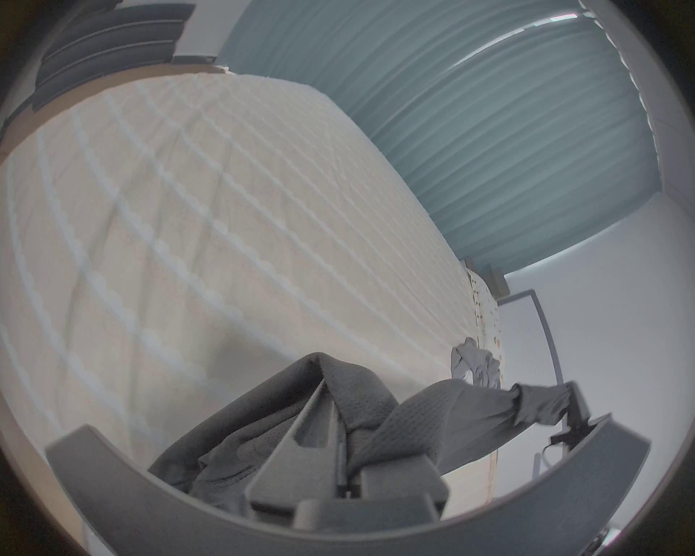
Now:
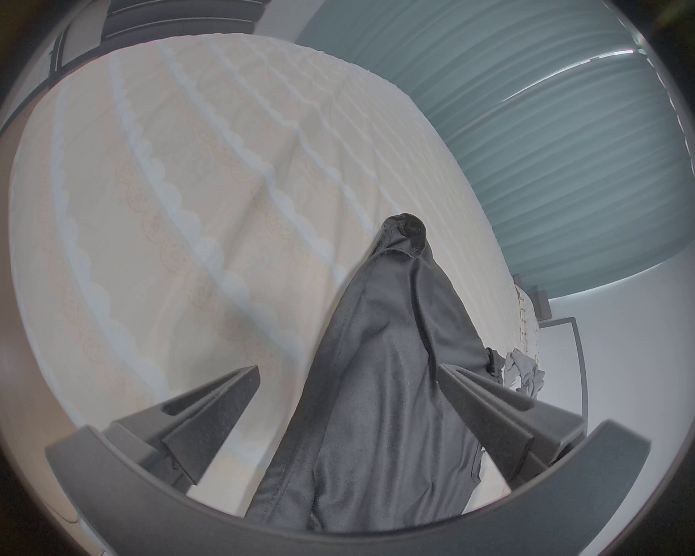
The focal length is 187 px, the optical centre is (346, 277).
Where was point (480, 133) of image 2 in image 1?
[409, 120]
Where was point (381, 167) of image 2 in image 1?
[222, 194]
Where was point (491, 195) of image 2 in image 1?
[429, 181]
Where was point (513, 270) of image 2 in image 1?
[463, 253]
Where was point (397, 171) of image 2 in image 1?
[251, 190]
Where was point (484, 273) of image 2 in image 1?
[405, 272]
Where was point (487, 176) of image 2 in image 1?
[422, 163]
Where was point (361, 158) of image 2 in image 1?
[191, 195]
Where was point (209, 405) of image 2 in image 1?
on the gripper
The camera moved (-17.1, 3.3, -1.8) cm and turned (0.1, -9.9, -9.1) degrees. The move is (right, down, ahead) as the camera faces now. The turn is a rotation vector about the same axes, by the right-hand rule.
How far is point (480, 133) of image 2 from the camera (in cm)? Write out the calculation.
Match in image 1: (409, 120)
Lens distortion: too large to triangulate
Estimated depth ≈ 90.4 cm
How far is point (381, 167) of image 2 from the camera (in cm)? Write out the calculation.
Match in image 1: (222, 194)
Lens distortion: too large to triangulate
Estimated depth ≈ 26.9 cm
